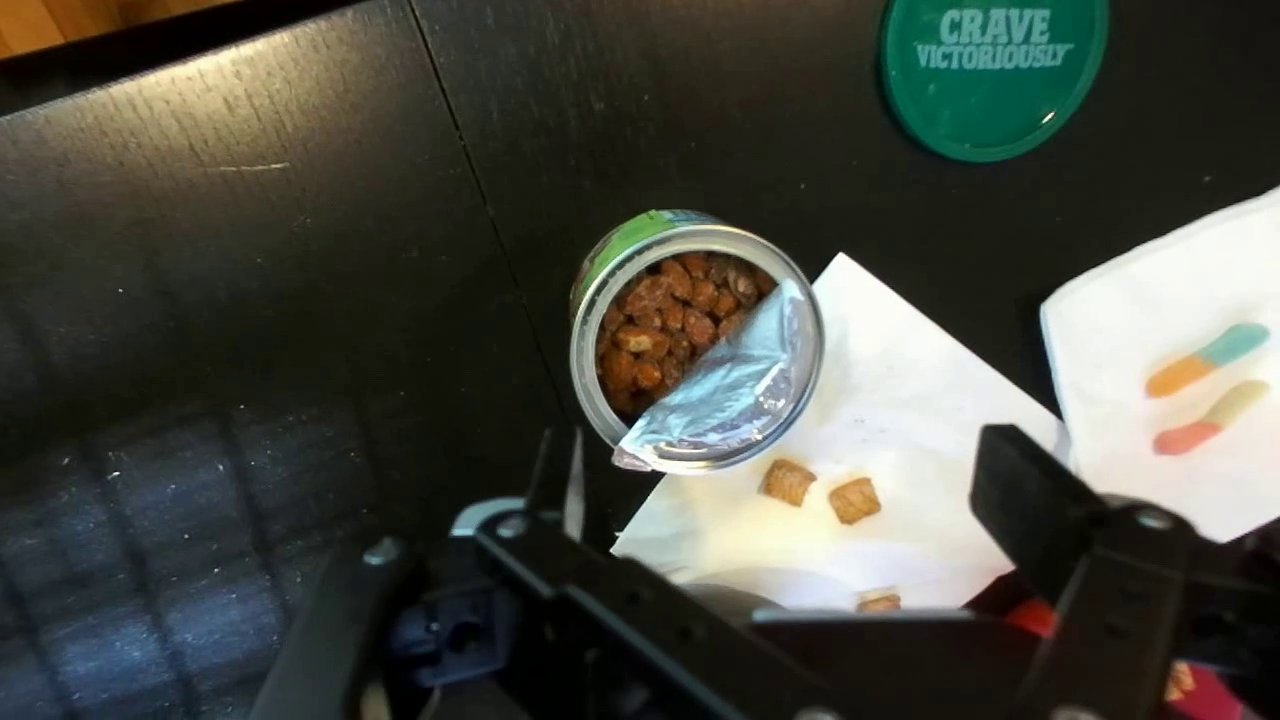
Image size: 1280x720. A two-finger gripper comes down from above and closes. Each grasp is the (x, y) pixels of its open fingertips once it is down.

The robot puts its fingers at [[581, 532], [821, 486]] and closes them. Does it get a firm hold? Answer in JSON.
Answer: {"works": false, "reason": "misses"}

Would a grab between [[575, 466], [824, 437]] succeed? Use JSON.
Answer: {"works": false, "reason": "slips"}

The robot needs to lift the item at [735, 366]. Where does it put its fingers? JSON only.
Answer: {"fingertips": [[578, 405], [811, 273]]}

